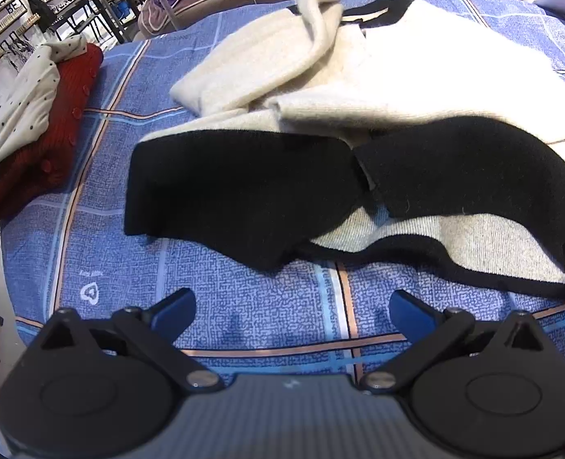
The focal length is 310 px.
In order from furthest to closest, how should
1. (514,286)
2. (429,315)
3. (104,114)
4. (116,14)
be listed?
(116,14), (104,114), (514,286), (429,315)

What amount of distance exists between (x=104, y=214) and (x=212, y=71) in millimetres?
246

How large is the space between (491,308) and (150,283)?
307mm

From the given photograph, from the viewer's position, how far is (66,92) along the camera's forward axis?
0.309 metres

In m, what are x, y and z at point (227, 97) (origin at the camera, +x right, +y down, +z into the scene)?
(-0.063, -0.149, 0.317)

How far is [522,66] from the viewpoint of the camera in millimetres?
260

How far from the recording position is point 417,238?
0.650 feet

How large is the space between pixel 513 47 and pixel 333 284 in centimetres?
42.1

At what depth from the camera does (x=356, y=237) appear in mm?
240

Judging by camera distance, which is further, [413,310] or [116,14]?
[116,14]

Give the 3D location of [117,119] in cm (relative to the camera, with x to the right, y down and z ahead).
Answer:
(-25.6, -16.7, 39.9)

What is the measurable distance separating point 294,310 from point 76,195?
316mm

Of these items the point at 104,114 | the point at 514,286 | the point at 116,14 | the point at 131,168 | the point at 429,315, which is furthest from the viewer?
the point at 116,14

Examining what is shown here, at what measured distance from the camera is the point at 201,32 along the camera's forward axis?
0.483m

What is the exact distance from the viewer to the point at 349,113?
228mm

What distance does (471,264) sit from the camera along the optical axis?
21.5cm

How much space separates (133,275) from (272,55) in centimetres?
32.3

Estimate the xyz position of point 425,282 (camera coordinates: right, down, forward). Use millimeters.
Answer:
(111, 42, 217)

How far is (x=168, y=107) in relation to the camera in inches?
16.34

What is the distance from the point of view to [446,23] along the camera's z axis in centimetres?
32.7

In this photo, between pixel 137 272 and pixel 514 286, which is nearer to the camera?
pixel 514 286

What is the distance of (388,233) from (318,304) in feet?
0.250
